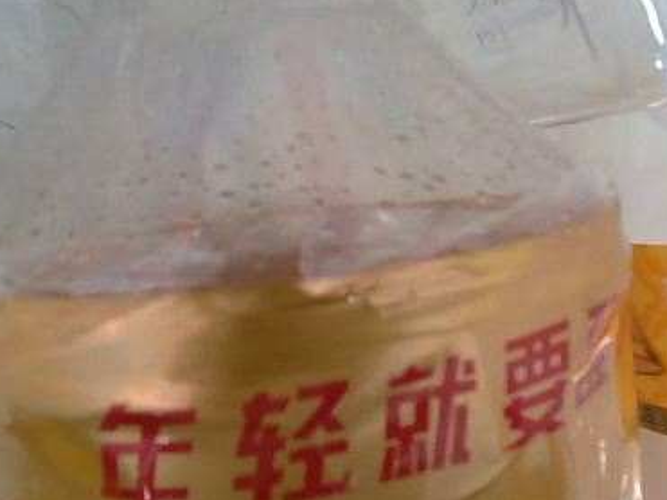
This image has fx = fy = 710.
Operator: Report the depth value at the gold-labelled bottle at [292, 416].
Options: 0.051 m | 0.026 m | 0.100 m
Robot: 0.051 m
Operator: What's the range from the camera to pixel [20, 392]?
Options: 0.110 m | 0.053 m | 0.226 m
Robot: 0.053 m
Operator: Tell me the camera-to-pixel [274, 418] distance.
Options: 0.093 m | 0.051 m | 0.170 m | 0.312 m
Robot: 0.051 m
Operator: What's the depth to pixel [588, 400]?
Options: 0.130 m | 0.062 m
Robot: 0.062 m
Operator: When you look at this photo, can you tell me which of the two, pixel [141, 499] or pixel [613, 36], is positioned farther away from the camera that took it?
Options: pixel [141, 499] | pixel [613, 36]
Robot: pixel [613, 36]
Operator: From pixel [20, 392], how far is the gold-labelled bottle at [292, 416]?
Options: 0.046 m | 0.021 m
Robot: 0.021 m
